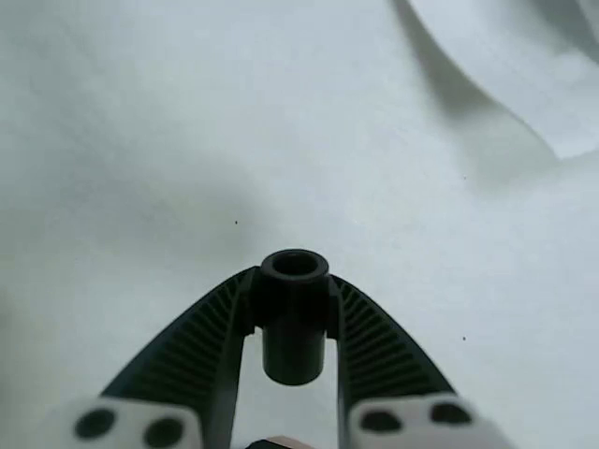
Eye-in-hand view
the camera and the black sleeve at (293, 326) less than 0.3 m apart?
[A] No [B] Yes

[B]

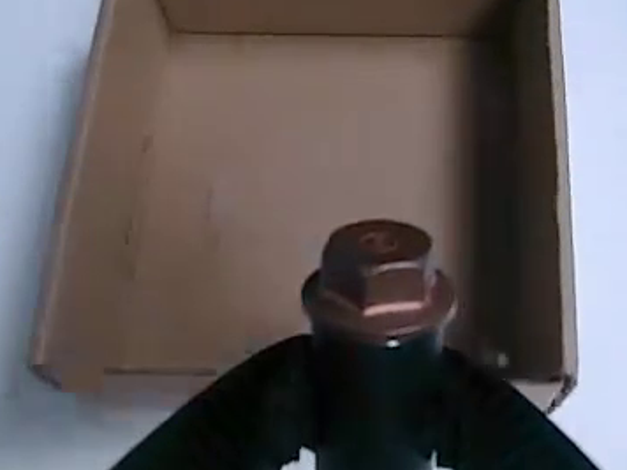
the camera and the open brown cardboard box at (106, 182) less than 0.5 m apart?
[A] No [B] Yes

[B]

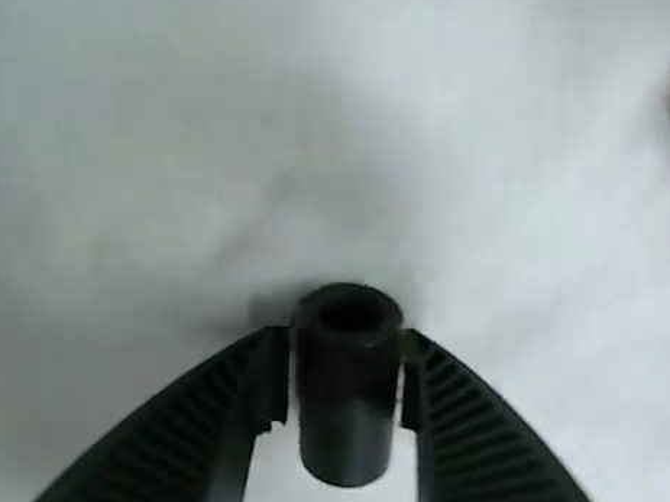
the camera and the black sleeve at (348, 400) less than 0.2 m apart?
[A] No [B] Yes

[B]

